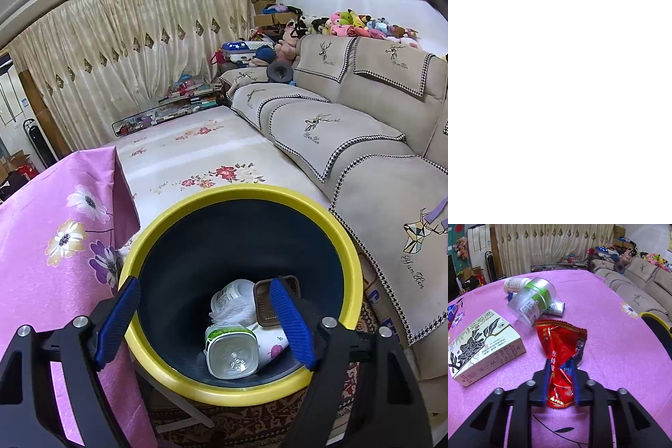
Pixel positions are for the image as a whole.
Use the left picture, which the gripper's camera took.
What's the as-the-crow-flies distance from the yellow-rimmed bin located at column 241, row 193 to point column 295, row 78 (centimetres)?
Approx. 184.0 cm.
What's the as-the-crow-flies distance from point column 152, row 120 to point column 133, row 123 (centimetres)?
Approx. 24.0 cm.
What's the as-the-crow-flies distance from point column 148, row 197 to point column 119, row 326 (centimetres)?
Approx. 110.7 cm.
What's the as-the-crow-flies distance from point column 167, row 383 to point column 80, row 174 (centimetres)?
Approx. 31.1 cm.
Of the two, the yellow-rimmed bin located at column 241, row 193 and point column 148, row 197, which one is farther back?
Point column 148, row 197.
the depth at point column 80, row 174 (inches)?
Approx. 10.7 in.
